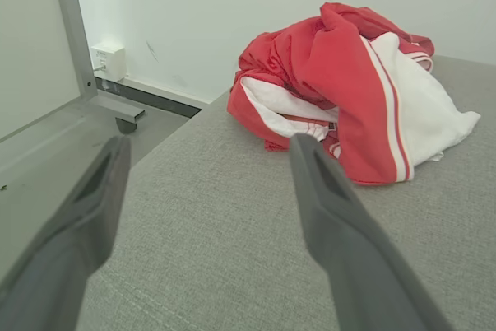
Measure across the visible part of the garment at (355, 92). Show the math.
Actual size ≈ 21.3 cm
Opposite edges: (246, 49), (465, 136)
Size in pixels = √((465 − 246)² + (136 − 49)²) = 236 px
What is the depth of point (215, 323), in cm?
24.9
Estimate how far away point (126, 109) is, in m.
1.062
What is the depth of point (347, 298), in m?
0.074
